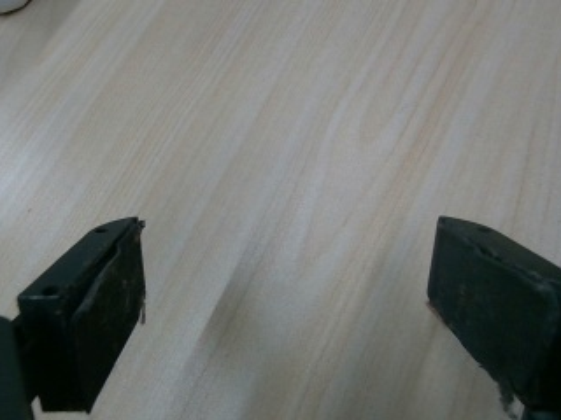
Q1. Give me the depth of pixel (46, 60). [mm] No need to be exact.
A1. 189

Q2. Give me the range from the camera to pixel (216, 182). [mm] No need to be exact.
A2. 139

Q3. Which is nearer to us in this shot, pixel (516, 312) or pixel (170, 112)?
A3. pixel (516, 312)

